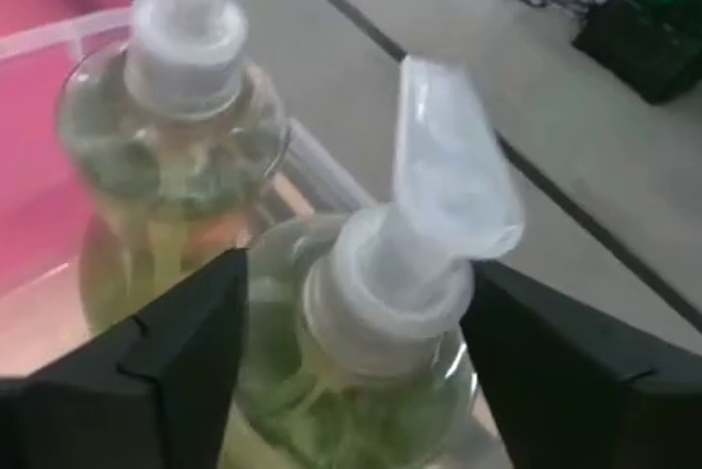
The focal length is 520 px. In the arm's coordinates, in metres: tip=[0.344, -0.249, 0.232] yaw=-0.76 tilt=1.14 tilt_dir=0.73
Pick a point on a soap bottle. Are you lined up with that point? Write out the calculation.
Soap bottle: at (174, 127)
Going straight down, the gripper lands at: (350, 272)
Error right in the picture ≈ -0.041 m
Error up in the picture ≈ 0.029 m
Picture right, in the arm's axes = (cos(yaw), sin(yaw)) = (cos(-0.76), sin(-0.76)) = (0.725, -0.689)
Picture up, in the arm's axes = (-sin(yaw), cos(yaw)) = (0.689, 0.725)
Move = error right × picture right + error up × picture up = -0.041 × (0.725, -0.689) + 0.029 × (0.689, 0.725) = (-0.010, 0.049) m
Goal = tip + move = (0.344, -0.249) + (-0.010, 0.049) = (0.334, -0.200) m
Distance to move = √((-0.010)² + 0.049²) = 0.050 m
Lined up (within 0.02 m)? 0.050 ≥ 0.02, so no
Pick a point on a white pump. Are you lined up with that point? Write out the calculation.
White pump: at (184, 64)
Going straight down, the gripper lands at: (350, 272)
Error right in the picture ≈ -0.039 m
Error up in the picture ≈ 0.031 m
Picture right, in the arm's axes = (cos(yaw), sin(yaw)) = (cos(-0.76), sin(-0.76)) = (0.725, -0.689)
Picture up, in the arm's axes = (-sin(yaw), cos(yaw)) = (0.689, 0.725)
Move = error right × picture right + error up × picture up = -0.039 × (0.725, -0.689) + 0.031 × (0.689, 0.725) = (-0.007, 0.049) m
Goal = tip + move = (0.344, -0.249) + (-0.007, 0.049) = (0.337, -0.200) m
Distance to move = √((-0.007)² + 0.049²) = 0.049 m
Lined up (within 0.02 m)? 0.049 ≥ 0.02, so no
